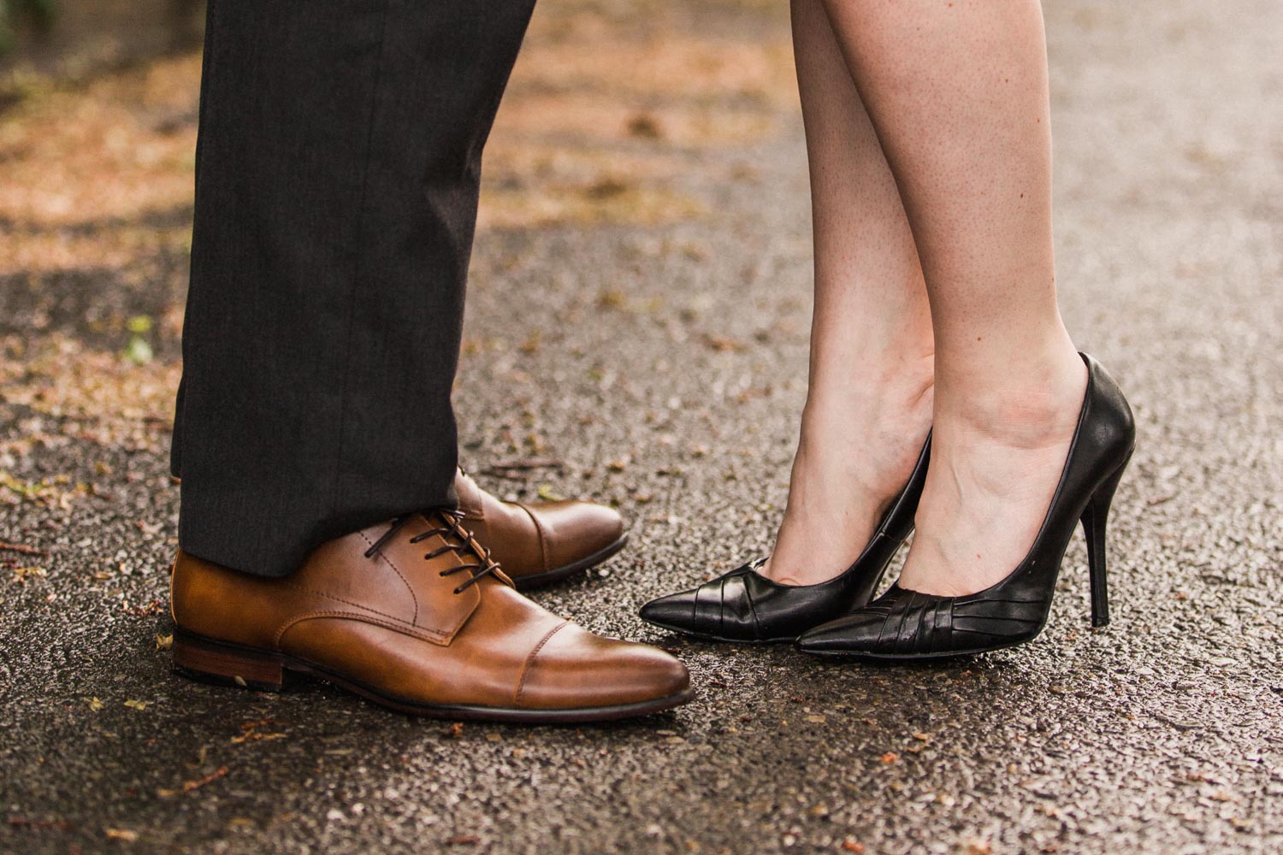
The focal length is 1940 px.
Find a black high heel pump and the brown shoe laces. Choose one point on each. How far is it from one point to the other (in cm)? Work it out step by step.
Black high heel pump: at (1028, 580), depth: about 109.5 cm
Brown shoe laces: at (449, 546), depth: about 106.2 cm
Offset in the image plane: about 32.5 cm
Depth offset = 109.5 - 106.2 = 3.3 cm
Distance = sqrt(offset in the image plane^2 + depth offset^2) = sqrt(32.5^2 + 3.3^2) = 32.7 cm
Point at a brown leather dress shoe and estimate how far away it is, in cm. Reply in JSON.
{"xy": [410, 631], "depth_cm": 104.7}
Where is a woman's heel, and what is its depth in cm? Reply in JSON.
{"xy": [1097, 542], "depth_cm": 113.2}
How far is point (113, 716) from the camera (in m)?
1.05
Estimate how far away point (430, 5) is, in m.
0.98
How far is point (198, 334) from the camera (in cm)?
104.1
